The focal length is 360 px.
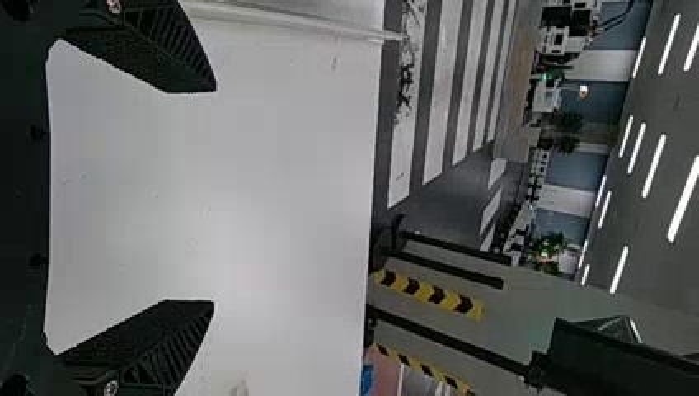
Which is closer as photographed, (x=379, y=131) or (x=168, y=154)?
(x=168, y=154)

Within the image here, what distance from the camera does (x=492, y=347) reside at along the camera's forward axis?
2402 mm

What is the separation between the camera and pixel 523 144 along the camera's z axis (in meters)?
6.253

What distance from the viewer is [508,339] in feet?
7.703

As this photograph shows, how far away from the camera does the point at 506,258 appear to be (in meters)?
2.664

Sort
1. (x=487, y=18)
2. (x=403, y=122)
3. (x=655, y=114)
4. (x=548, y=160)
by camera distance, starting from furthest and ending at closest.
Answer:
(x=548, y=160)
(x=655, y=114)
(x=487, y=18)
(x=403, y=122)

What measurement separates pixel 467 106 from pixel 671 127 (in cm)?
510.0

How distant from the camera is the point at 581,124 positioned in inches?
514.64

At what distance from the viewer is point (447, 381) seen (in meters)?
2.611

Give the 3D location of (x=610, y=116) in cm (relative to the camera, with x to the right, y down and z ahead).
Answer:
(934.0, -286.5, 1267.0)

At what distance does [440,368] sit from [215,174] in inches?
107.57

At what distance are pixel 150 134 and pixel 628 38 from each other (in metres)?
15.930

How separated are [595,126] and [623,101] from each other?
3.680ft

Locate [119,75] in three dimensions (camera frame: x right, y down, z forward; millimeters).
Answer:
(-174, -92, 268)

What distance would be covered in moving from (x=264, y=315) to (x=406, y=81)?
7.670ft

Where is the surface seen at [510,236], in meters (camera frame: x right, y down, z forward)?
(4.364, 1.101, 9.690)

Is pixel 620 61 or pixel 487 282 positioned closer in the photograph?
pixel 487 282

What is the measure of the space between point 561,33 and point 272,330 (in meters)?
9.118

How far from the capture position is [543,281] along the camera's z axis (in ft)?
8.973

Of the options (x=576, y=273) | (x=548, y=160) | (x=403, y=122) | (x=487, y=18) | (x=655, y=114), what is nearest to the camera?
(x=403, y=122)

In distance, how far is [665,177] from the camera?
20.120 ft

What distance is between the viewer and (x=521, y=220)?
36.353ft

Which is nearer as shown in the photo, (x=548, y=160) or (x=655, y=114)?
(x=655, y=114)
